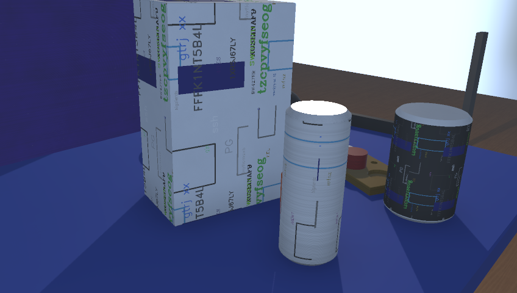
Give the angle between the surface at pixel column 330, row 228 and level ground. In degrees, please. 90
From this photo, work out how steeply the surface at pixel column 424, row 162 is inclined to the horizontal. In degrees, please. 90
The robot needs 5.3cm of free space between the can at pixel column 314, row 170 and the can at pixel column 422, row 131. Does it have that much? yes
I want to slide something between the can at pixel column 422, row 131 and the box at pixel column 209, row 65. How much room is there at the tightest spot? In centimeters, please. 10.8
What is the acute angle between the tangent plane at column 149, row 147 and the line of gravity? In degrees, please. 0
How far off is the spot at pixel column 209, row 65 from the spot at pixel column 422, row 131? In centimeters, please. 21.1
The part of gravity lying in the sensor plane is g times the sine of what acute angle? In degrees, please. 70
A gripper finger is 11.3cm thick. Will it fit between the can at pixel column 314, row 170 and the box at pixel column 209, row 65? no
